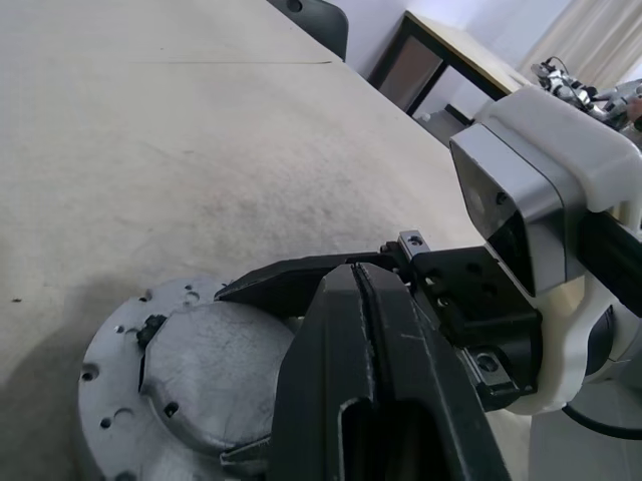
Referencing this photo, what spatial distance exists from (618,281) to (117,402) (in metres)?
0.12

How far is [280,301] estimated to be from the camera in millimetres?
143

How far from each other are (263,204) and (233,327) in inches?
3.82

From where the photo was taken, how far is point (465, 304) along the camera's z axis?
0.12 meters

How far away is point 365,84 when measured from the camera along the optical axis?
0.47 m

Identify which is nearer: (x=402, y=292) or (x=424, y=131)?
(x=402, y=292)

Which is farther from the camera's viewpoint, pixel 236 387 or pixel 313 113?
pixel 313 113

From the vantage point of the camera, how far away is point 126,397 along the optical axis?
0.10m

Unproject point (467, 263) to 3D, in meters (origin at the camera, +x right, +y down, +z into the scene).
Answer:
(0.048, 0.007, 0.129)

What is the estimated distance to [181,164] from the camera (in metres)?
0.20

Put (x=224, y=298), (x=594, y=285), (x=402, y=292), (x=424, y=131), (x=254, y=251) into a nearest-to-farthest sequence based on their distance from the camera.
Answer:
(x=402, y=292) → (x=594, y=285) → (x=224, y=298) → (x=254, y=251) → (x=424, y=131)

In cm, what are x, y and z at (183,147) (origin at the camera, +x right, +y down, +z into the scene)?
(-7.4, -5.0, 21.0)

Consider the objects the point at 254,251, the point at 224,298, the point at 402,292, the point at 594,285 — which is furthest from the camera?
the point at 254,251

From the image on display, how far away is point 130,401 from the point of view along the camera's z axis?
103 millimetres

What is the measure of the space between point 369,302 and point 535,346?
0.252 feet

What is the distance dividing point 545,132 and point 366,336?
68 millimetres

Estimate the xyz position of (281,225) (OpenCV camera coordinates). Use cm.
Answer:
(-2.1, -0.8, 20.7)

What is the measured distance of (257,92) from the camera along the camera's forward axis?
30.1cm

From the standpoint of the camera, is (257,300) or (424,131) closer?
(257,300)

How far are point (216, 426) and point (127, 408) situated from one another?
0.078 ft

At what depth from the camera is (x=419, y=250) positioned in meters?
0.14

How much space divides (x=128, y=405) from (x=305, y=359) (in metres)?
0.07

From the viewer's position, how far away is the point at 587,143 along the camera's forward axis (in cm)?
8.6
